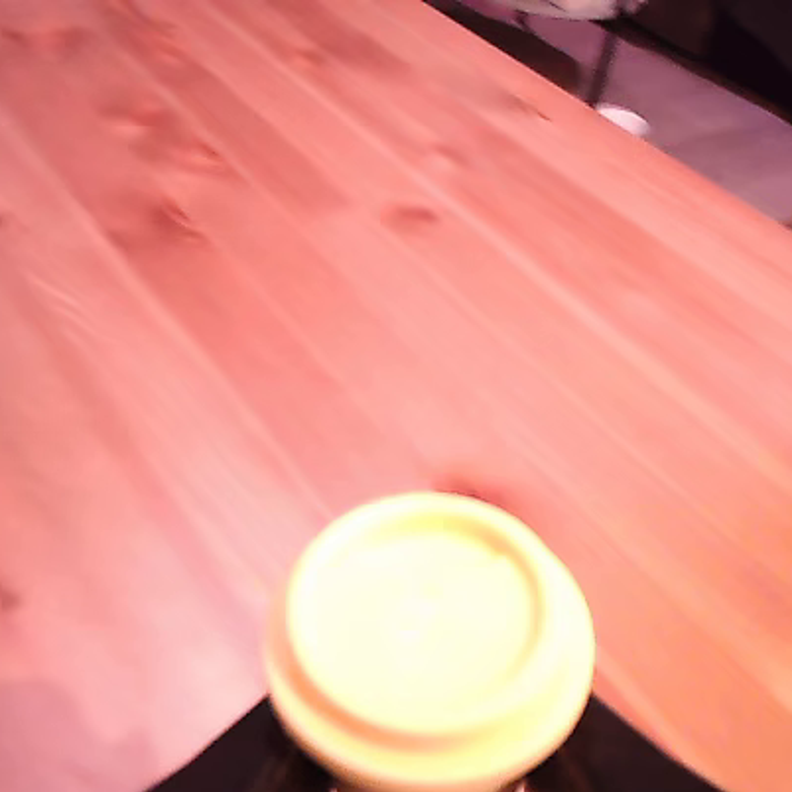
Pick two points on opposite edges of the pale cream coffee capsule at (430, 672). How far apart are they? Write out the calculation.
Real size ≈ 3.3 cm
Opposite edges: (294, 569), (544, 758)
Size in the image = √((544 - 294)² + (758 - 569)²) = 313 px
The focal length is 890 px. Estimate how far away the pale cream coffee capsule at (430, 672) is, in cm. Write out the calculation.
Distance = focal length · real size / size in the image = 890 · 3.3 / 313 = 9.4 cm
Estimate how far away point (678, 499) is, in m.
0.371
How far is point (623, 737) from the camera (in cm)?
9.8
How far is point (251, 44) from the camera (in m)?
0.643
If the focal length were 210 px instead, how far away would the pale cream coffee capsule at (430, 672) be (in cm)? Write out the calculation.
Distance = focal length · real size / size in the image = 210 · 3.3 / 313 = 2.2 cm
